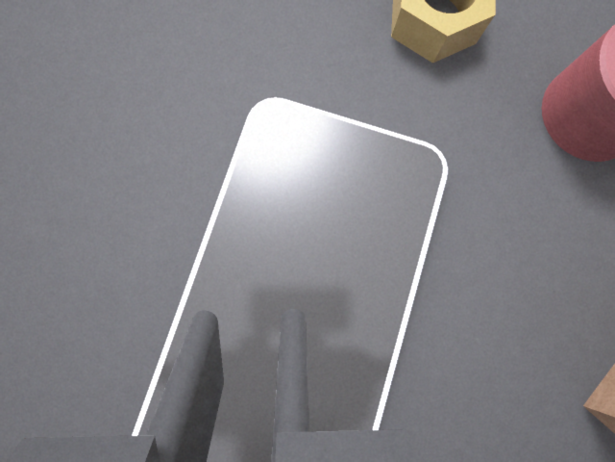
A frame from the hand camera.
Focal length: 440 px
farther from camera (the phone @ column 315, row 253 vs pixel column 578, row 33):
Pixel column 578, row 33
the nut @ column 438, row 27 ↔ the phone @ column 315, row 253 distance:
87 mm
distance from camera to the nut @ column 438, row 27:
148 mm
viewer distance to pixel column 597, row 363:
147 mm
camera range to pixel column 88, row 402:
142 mm
sensor-to-pixel column 490, row 28 distance:
167 mm
pixel column 348, row 153 observed depth:
149 mm
